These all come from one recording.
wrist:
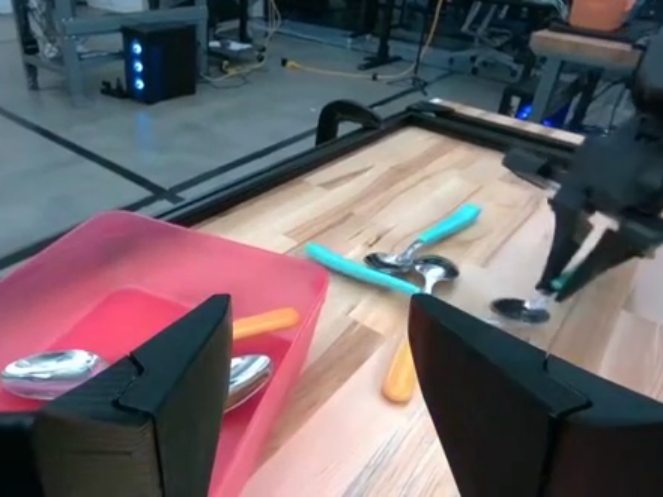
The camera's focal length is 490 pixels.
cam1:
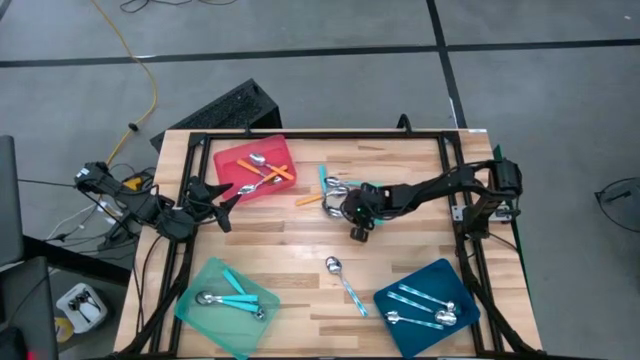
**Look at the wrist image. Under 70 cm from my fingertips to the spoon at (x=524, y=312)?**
yes

